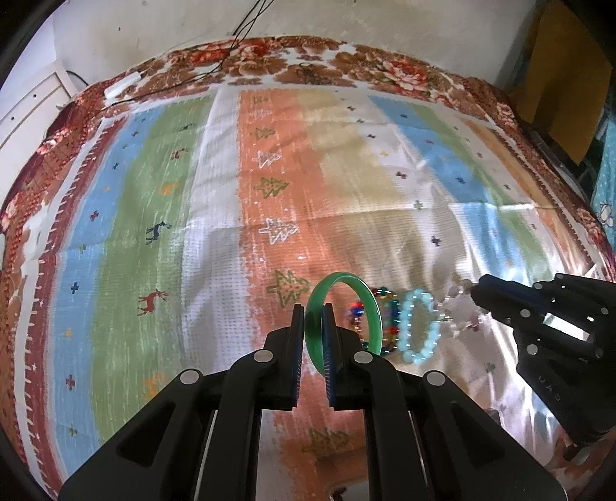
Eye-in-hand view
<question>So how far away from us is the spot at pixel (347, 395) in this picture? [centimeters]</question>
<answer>6.4cm.</answer>
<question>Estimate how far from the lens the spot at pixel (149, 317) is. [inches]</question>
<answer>7.2in.</answer>
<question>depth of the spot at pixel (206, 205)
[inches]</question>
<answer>10.3in.</answer>
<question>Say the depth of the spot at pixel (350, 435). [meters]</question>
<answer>0.156m.</answer>
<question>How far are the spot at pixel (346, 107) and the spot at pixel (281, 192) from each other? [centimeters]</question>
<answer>30.4cm.</answer>
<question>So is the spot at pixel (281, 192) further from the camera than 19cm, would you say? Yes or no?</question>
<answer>Yes.</answer>
